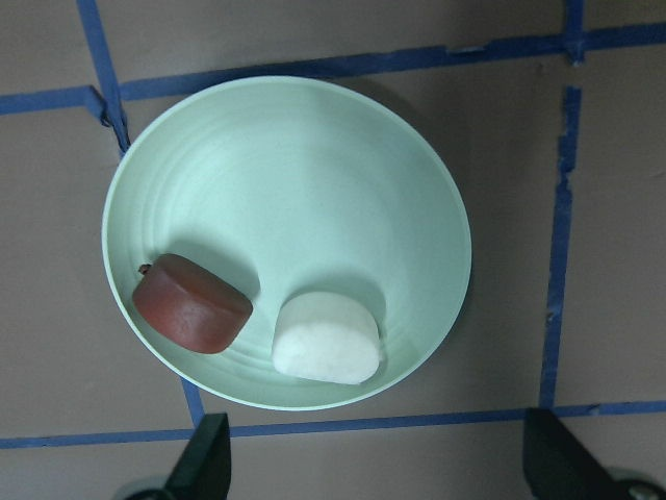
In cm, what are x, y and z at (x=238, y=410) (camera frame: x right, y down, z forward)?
(-6.8, 11.1, 33.6)

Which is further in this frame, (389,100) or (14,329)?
(14,329)

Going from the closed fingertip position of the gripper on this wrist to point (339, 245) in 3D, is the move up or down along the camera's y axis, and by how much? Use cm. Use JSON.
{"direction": "up", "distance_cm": 6.1}

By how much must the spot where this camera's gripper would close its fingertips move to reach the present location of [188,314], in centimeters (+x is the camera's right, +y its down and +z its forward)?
(-9.0, -2.5, 9.5)

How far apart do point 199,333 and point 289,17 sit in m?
0.168

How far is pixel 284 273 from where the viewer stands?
28.8 centimetres

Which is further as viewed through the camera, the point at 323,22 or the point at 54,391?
the point at 54,391

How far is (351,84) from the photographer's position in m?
0.248

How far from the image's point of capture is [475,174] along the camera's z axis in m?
0.264

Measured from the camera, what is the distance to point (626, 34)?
23.4cm

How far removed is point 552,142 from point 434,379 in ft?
0.539

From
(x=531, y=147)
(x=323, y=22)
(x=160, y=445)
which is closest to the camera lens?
(x=323, y=22)

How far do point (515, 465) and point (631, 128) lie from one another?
0.240 metres

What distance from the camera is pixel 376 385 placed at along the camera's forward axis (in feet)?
0.953

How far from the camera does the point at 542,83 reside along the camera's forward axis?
245 millimetres

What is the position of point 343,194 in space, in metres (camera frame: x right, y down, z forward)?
(0.005, -0.032, 0.268)

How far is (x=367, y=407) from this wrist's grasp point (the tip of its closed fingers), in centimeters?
17.7

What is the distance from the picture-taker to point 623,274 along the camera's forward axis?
0.284 m

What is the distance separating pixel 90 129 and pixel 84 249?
7.3 centimetres

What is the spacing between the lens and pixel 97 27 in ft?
0.790

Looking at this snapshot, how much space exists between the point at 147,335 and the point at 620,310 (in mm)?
285

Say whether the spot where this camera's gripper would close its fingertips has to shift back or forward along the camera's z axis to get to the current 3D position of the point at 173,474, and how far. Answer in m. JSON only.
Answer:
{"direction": "back", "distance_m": 0.047}

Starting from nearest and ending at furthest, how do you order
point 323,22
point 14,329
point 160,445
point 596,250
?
point 323,22 < point 596,250 < point 14,329 < point 160,445

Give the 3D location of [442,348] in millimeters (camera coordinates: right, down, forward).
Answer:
(69, 62, 310)

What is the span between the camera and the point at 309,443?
1.133ft

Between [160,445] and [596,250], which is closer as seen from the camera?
[596,250]

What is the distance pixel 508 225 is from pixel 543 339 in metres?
0.083
